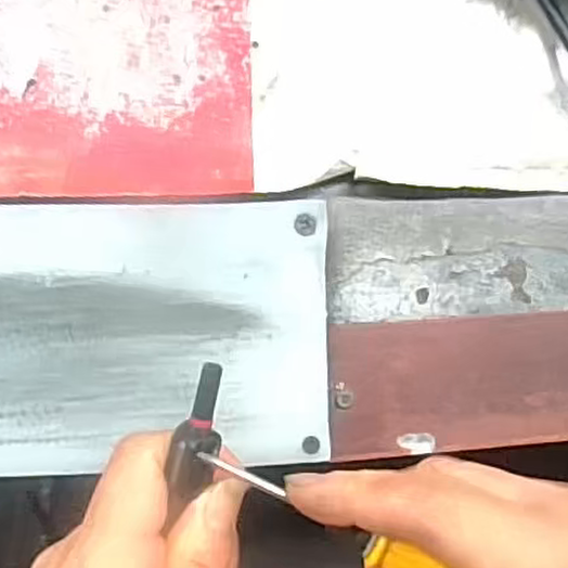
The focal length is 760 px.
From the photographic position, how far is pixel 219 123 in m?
0.277

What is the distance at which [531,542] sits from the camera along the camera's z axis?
7.29 inches

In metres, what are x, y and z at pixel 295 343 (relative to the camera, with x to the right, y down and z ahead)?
(0.005, 0.021, 0.271)

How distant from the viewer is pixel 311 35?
0.278 metres

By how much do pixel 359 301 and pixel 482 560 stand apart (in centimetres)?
11.5

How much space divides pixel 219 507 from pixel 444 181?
0.139 metres

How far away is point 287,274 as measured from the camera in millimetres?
270

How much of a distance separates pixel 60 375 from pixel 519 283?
0.171 meters

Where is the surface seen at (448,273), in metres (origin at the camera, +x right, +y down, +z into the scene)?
(0.062, -0.004, 0.283)

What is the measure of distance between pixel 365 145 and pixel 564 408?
0.125m

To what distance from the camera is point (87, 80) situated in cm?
27.5

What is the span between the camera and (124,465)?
0.767 ft

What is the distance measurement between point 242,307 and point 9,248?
3.21 inches

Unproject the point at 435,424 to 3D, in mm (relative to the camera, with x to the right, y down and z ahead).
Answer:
(57, 53, 280)

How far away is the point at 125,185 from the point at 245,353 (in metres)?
0.073

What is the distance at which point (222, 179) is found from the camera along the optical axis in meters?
0.273

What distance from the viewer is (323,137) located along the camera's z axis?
27.5 cm

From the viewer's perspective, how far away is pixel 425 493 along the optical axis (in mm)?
200
